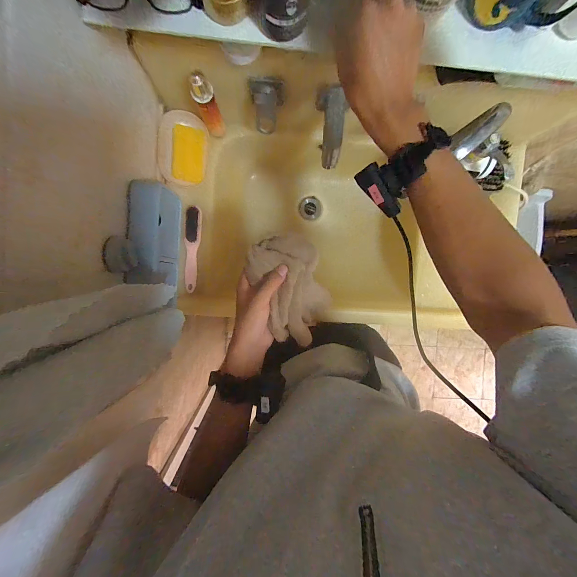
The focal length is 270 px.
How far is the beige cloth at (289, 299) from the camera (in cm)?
39.8
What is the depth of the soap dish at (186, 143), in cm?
56.0
